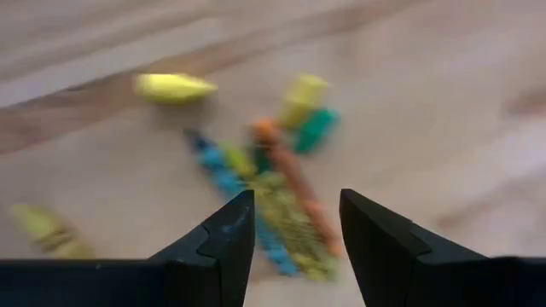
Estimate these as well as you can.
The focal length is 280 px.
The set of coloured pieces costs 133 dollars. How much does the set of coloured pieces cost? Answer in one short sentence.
The set costs 133 dollars.

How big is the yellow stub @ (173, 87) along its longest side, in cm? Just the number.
3.2

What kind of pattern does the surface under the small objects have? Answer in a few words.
Blurry wood-like streaks

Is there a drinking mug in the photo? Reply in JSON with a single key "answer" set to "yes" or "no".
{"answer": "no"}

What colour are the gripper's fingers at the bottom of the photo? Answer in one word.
Black

